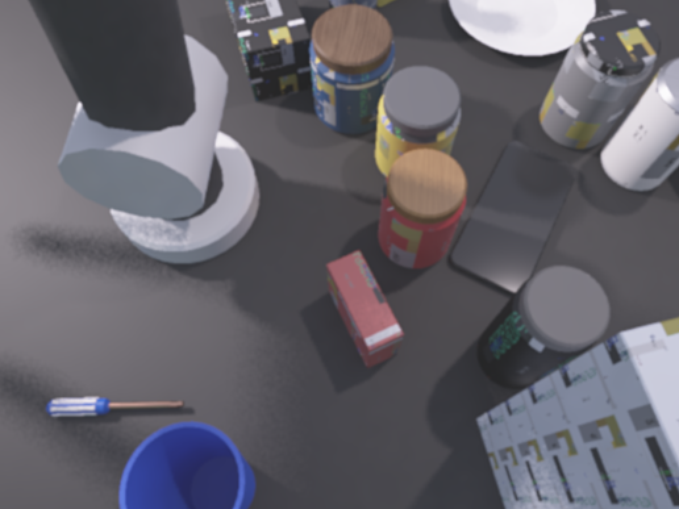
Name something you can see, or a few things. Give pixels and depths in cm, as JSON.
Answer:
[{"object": "jar", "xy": [599, 78], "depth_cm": 47.6}, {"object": "can", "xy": [669, 122], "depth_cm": 45.6}]

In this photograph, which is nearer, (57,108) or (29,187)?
(29,187)

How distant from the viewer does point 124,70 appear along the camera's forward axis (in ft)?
1.078

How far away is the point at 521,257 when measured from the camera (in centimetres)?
51.4

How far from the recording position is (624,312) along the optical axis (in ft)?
1.638

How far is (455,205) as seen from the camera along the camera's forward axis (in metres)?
0.428

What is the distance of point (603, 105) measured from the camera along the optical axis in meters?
0.500

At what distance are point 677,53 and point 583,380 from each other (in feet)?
1.754

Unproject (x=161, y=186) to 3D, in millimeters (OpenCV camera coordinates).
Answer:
(-129, -50, 413)

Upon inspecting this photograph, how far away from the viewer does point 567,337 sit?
1.133 feet

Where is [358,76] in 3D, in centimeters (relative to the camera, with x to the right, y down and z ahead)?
(1.7, -15.9, 50.1)

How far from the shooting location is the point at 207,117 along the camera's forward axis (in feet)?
1.395

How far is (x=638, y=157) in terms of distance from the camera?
1.655 ft

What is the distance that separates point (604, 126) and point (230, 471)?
461mm

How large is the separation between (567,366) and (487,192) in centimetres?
29.8

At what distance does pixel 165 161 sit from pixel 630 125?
40.3cm
